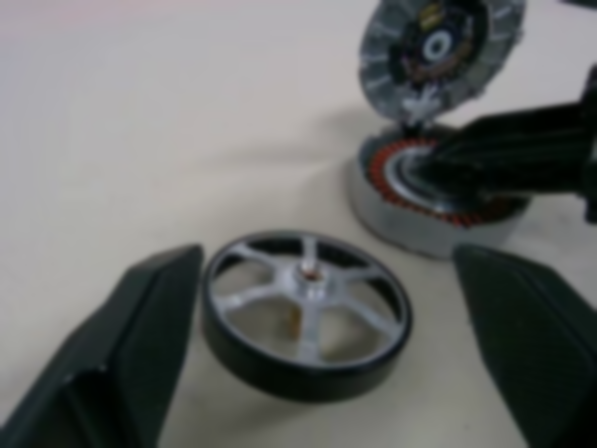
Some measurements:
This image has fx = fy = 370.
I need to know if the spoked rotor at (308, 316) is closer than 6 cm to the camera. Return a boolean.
false
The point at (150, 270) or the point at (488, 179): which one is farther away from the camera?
The point at (488, 179) is more distant.
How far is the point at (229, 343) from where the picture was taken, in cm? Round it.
The camera is 11 cm from the point at (229, 343).
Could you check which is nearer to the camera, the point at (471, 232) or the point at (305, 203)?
The point at (471, 232) is nearer.
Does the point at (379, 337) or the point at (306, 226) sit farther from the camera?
The point at (306, 226), I'd say.
